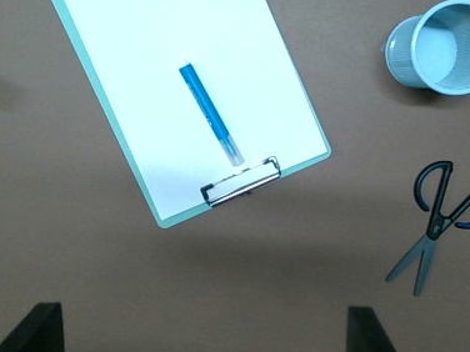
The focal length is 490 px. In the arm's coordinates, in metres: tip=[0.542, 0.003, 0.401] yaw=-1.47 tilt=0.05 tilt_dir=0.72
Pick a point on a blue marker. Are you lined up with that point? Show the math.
Blue marker: pixel (186, 71)
Going straight down, the gripper lands at: (239, 168)
Error right in the picture ≈ -0.058 m
Error up in the picture ≈ 0.111 m
Picture right, in the arm's axes = (cos(yaw), sin(yaw)) = (cos(-1.47), sin(-1.47)) = (0.101, -0.995)
Picture up, in the arm's axes = (-sin(yaw), cos(yaw)) = (0.995, 0.101)
Move = error right · picture right + error up · picture up = -0.058 · (0.101, -0.995) + 0.111 · (0.995, 0.101) = (0.105, 0.069) m
Target = tip + move = (0.542, 0.003) + (0.105, 0.069) = (0.647, 0.072) m
Distance to move = √(0.105² + 0.069²) = 0.126 m
Lined up (within 0.02 m)? 0.126 ≥ 0.02, so no
